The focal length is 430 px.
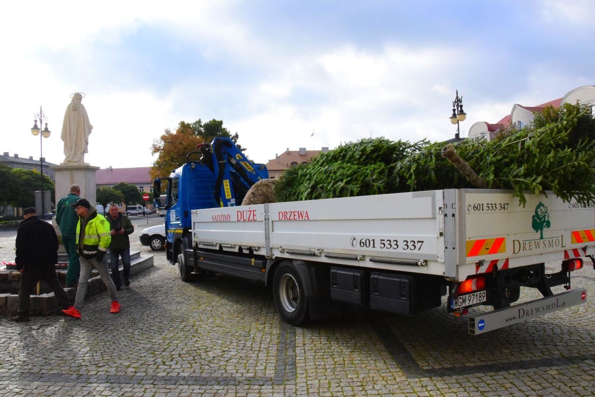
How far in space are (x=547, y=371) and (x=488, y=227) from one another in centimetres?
139

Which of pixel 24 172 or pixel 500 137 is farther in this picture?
pixel 24 172

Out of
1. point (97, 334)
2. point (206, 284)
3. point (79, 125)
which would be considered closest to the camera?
point (97, 334)

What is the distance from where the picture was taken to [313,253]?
16.5 feet

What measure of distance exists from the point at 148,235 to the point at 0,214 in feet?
231

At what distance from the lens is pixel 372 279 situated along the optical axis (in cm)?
430

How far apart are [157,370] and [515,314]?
136 inches

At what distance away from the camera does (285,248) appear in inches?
216

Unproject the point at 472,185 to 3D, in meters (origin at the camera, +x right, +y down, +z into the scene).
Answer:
(1.81, -0.13, 4.41)

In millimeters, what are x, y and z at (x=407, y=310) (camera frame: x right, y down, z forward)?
(1015, 1034, 3947)

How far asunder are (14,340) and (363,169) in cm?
472

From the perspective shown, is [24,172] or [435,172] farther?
[24,172]

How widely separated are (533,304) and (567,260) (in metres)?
1.04

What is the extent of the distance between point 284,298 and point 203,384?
80.3 inches

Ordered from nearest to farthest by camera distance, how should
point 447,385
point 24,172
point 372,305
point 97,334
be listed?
point 447,385 < point 372,305 < point 97,334 < point 24,172

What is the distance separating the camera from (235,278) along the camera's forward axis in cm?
949

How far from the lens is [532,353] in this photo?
431 cm

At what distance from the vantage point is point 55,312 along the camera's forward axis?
6.32 metres

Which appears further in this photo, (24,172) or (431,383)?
(24,172)

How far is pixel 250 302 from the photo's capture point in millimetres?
7059

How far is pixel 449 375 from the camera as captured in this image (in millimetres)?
3801

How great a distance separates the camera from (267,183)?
814 cm

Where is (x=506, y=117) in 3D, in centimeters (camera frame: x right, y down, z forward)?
(2684, -1037, 5478)
